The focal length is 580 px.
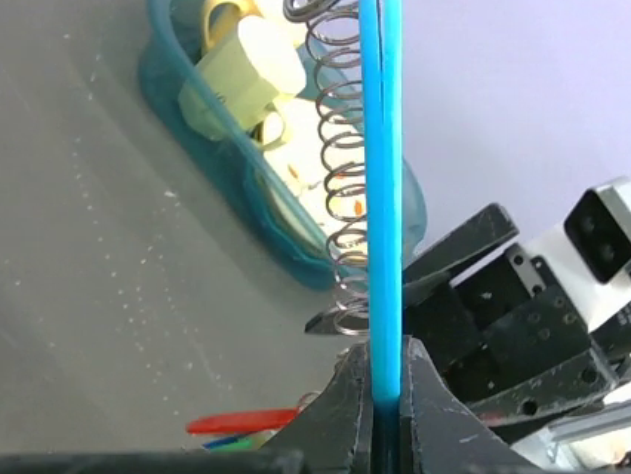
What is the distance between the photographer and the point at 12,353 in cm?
39.7

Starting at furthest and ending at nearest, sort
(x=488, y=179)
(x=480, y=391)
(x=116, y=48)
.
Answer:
(x=488, y=179), (x=116, y=48), (x=480, y=391)

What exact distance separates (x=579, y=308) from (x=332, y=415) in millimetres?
238

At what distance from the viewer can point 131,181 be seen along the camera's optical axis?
20.86 inches

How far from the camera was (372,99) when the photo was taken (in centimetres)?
9.3

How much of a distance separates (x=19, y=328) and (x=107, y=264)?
8.7cm

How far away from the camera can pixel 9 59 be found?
19.76 inches

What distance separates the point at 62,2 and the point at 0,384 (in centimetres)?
36.2

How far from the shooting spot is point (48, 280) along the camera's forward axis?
0.44 m

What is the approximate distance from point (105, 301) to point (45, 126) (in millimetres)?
152

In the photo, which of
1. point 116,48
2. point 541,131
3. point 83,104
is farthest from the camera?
point 541,131

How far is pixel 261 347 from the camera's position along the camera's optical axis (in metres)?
0.55

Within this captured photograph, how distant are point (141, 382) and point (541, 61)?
0.59 metres

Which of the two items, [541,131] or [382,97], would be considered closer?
[382,97]

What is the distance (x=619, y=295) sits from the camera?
282 millimetres

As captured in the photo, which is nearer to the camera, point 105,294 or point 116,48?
point 105,294

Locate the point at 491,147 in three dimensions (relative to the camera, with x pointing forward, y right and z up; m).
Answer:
(0.783, 0.241, 0.123)

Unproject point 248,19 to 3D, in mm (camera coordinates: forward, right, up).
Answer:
(561, -61, 200)

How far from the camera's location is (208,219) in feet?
1.88

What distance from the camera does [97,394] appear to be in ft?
1.38

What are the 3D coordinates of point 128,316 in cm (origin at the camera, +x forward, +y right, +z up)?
(46.7, -14.5, -6.3)

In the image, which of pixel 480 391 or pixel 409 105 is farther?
pixel 409 105

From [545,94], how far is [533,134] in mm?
53
